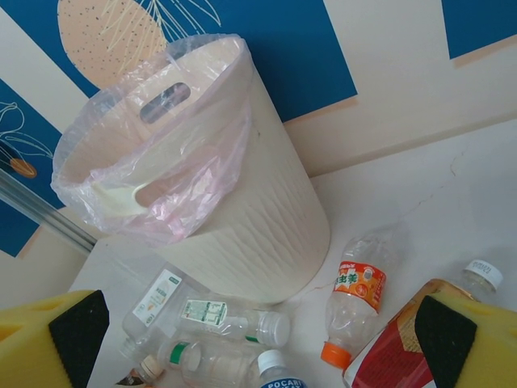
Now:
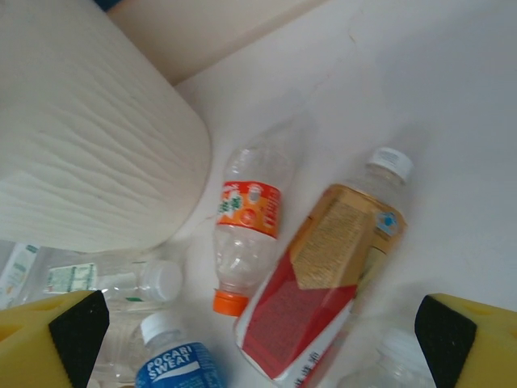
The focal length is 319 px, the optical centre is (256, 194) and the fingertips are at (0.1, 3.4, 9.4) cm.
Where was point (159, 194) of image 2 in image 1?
[293, 263]
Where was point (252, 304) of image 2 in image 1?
[361, 355]
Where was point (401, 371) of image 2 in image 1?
out of view
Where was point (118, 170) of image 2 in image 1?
[277, 240]
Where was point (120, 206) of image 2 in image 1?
[269, 264]
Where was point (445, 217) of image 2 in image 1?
out of view
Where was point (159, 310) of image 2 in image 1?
[272, 349]
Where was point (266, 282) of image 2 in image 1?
[375, 341]
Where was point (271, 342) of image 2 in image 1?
[378, 385]
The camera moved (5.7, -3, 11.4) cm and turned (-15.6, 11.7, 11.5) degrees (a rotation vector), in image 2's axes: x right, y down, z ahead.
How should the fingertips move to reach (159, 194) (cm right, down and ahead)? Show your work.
Match in image 1: (293, 263)
Lens distortion: small
Without the rotation = (293, 263) rotated by (15.6, -11.7, -11.5) degrees = (232, 173)
Disparity in x = 232 − 159 = 73 px
Pixels from centre = 232 − 256 = -24 px
Depth = (focal length × move right − pixels from centre × move ahead) ÷ disparity = (319 × 5.7 − (-24) × 11.4) ÷ 73 = (1818.3 − (-273.6)) ÷ 73 = 2091.9 ÷ 73 = 28.7 cm
Right of the camera = (x − centre x) × depth ÷ focal length = (159 − 256) × 28.7 ÷ 319 = -8.7 cm
Down from the camera = (y − centre y) × depth ÷ focal length = (194 − 194) × 28.7 ÷ 319 = 0.0 cm
Offset = (right, down, depth) − fingertips = (-8.7, 0.0, 28.7) − (0.1, 3.4, 9.4) = (-8.8, -3.4, 19.3) cm
Between the fingers? no
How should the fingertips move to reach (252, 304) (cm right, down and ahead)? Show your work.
Match in image 1: (361, 355)
Lens distortion: small
Without the rotation = (361, 355) rotated by (15.6, -11.7, -11.5) degrees = (305, 238)
Disparity in y = 238 − 304 = -66 px
Pixels from centre = 238 − 194 = 44 px
Depth = (focal length × move down − pixels from centre × move ahead) ÷ disparity = (319 × (-3) − 44 × 11.4) ÷ (-66) = (-957 − 501.6) ÷ (-66) = -1458.6 ÷ (-66) = 22.1 cm
Right of the camera = (x − centre x) × depth ÷ focal length = (252 − 256) × 22.1 ÷ 319 = -0.3 cm
Down from the camera = (y − centre y) × depth ÷ focal length = (304 − 194) × 22.1 ÷ 319 = 7.6 cm
Offset = (right, down, depth) − fingertips = (-0.3, 7.6, 22.1) − (0.1, 3.4, 9.4) = (-0.4, 4.2, 12.7) cm
Between the fingers? no
